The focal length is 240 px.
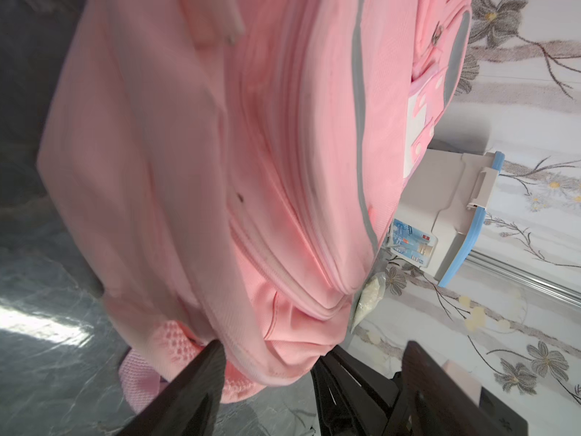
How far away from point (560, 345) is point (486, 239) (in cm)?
34.6

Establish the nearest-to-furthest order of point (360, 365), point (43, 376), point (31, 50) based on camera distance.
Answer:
1. point (31, 50)
2. point (43, 376)
3. point (360, 365)

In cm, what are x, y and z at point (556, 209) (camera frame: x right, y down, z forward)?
(70.0, -2.0, 58.7)

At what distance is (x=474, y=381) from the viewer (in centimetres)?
13.9

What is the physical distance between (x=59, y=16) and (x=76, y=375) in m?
0.140

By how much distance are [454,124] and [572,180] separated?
0.287 metres

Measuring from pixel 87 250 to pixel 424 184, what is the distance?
0.613m

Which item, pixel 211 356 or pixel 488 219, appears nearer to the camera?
pixel 211 356

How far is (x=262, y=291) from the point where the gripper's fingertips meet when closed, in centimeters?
5.2

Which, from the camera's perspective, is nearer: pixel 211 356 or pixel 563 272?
pixel 211 356

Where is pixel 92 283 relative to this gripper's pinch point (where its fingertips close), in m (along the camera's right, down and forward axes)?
(-0.095, -0.022, 0.021)

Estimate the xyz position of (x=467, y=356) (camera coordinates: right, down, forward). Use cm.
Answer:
(56.6, 41.4, 73.9)

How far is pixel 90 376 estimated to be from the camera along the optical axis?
0.429ft

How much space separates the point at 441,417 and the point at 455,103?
2.201ft

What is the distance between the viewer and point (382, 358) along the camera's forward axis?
0.815 metres

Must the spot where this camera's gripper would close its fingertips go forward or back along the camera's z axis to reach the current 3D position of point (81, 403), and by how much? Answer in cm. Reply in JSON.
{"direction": "forward", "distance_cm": 3.6}

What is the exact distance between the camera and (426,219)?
518 mm

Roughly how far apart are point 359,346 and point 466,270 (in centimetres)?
47.7

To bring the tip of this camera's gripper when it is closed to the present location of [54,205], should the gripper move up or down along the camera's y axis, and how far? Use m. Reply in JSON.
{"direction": "up", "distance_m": 0.054}

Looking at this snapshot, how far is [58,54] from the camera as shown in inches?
3.30

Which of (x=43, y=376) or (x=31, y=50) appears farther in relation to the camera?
(x=43, y=376)

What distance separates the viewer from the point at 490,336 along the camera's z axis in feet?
2.447

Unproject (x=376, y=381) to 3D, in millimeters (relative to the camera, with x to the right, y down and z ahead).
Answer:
(73, 128, 201)

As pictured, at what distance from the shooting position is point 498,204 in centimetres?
68.0

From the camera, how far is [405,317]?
33.57 inches

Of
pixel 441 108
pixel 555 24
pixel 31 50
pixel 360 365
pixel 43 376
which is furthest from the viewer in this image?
pixel 555 24

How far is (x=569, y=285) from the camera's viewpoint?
2.376ft
